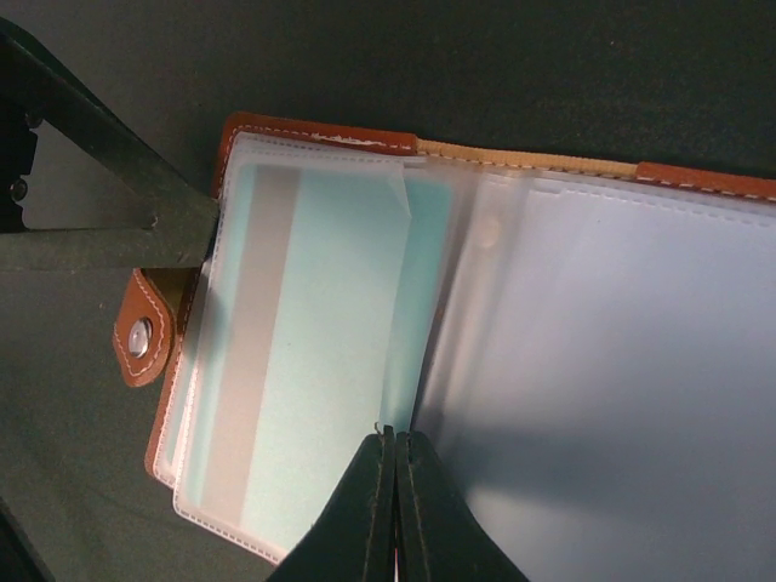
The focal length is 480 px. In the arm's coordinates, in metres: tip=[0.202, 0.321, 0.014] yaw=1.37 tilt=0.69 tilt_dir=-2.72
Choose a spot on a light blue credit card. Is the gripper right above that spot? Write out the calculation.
Light blue credit card: at (326, 327)
Spot straight below the gripper: (396, 457)
Error right in the picture ≈ -0.016 m
Error up in the picture ≈ 0.026 m
Picture right, in the arm's axes = (cos(yaw), sin(yaw)) = (cos(1.37), sin(1.37)) = (0.199, 0.980)
Picture up, in the arm's axes = (-sin(yaw), cos(yaw)) = (-0.980, 0.199)
Move = error right × picture right + error up × picture up = -0.016 × (0.199, 0.980) + 0.026 × (-0.980, 0.199) = (-0.029, -0.011) m
Target = tip + move = (0.202, 0.321) + (-0.029, -0.011) = (0.173, 0.310) m
Length of the move = √((-0.029)² + (-0.011)²) = 0.031 m
Lined up (within 0.02 m)? 0.031 ≥ 0.02, so no
